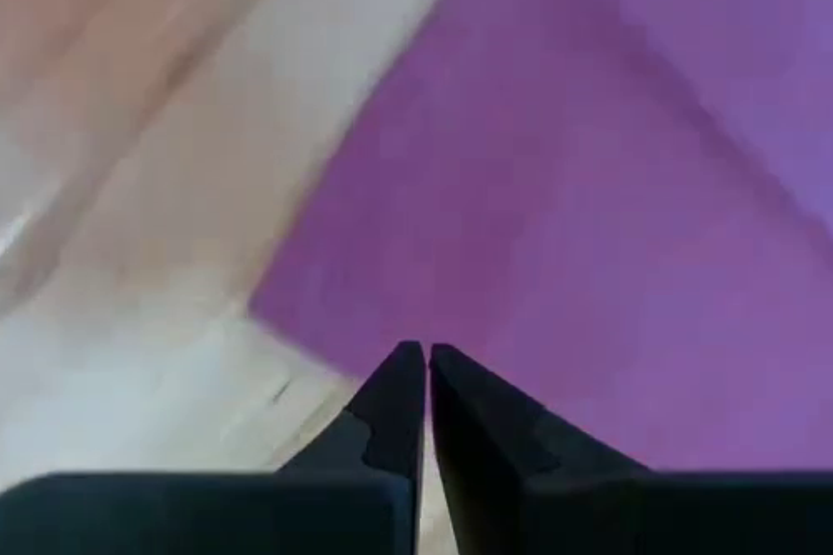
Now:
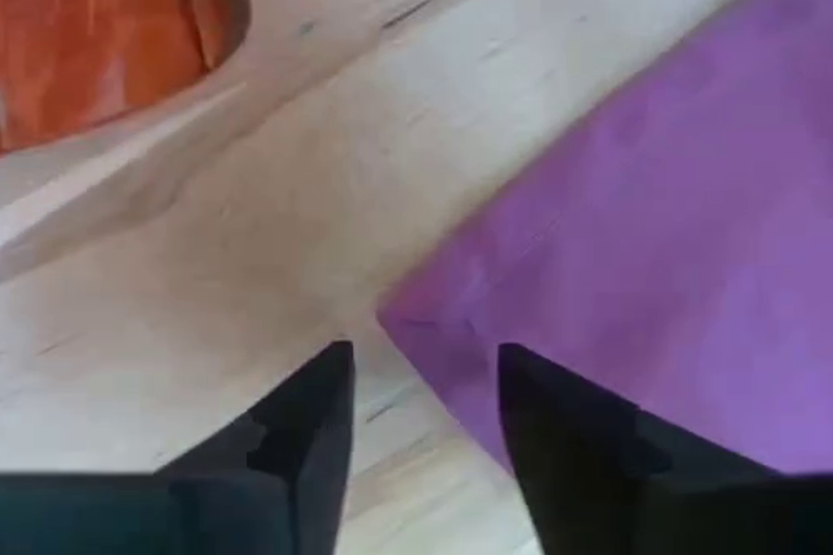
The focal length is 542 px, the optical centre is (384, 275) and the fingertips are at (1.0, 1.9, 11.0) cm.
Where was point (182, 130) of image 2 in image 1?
[42, 210]
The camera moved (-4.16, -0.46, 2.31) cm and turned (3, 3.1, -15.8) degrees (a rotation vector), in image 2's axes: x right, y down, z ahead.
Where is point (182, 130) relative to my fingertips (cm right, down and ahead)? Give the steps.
In image 1: (42, 210)
Lens distortion: small
With the camera's turn undone = (42, 210) rotated by (-3, -3.1, 15.8) degrees = (31, 140)
Disparity in x = 31 − 182 = -151 px
Pixels from centre = 31 − 384 = -353 px
Depth = (focal length × move right − pixels from centre × move ahead) ÷ disparity = (542 × (-4.16) − (-353) × 2.31) ÷ (-151) = (-2254.72 − (-815.43)) ÷ (-151) = -1439.29 ÷ (-151) = 9.5 cm
Right of the camera = (x − centre x) × depth ÷ focal length = (182 − 384) × 9.5 ÷ 542 = -3.5 cm
Down from the camera = (y − centre y) × depth ÷ focal length = (130 − 275) × 9.5 ÷ 542 = -2.5 cm
Offset = (right, down, depth) − fingertips = (-3.5, -2.5, 9.5) − (1.0, 1.9, 11.0) = (-4.5, -4.4, -1.5) cm
Would closing now pinch that exact spot? no
